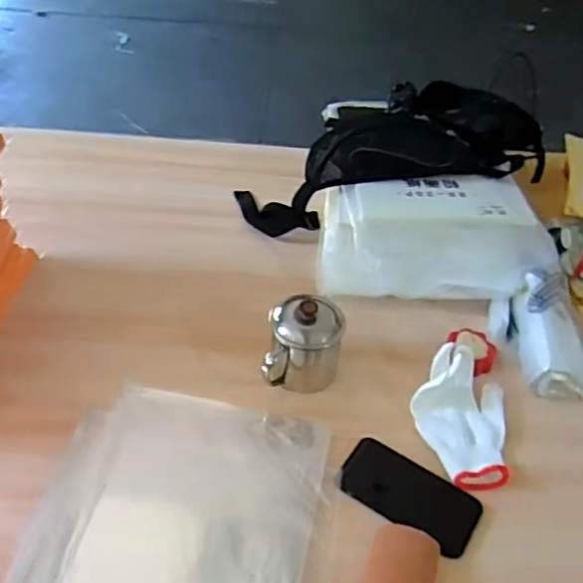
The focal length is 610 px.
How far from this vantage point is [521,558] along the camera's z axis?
61.7 cm

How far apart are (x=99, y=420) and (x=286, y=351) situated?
9.02 inches

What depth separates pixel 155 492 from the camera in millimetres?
634

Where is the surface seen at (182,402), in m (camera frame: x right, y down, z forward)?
(-0.128, 0.131, 0.716)

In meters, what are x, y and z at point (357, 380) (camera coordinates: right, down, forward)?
(0.086, 0.116, 0.794)

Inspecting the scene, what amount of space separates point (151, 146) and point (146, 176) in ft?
0.37

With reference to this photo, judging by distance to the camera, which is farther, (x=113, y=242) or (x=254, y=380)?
(x=113, y=242)

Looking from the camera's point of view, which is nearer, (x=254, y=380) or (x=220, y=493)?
(x=220, y=493)

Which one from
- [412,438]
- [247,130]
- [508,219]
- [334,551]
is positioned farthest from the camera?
[247,130]

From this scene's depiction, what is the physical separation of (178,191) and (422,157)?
0.43 metres

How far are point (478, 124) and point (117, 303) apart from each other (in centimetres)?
65.9

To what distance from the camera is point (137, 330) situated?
0.84 m

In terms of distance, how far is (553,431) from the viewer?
28.60 inches

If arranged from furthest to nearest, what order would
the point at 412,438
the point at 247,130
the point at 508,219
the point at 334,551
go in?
the point at 247,130
the point at 508,219
the point at 412,438
the point at 334,551

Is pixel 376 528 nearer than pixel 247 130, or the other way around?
pixel 376 528

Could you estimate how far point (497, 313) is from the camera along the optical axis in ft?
2.74

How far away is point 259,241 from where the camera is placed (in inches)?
37.55

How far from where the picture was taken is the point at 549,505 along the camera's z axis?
655 millimetres

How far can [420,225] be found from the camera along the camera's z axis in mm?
848

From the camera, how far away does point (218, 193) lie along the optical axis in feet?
3.50

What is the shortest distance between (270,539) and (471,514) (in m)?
0.22

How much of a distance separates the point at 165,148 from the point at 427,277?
0.60 meters

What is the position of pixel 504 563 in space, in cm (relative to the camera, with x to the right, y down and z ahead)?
(21.7, 27.7, 61.9)
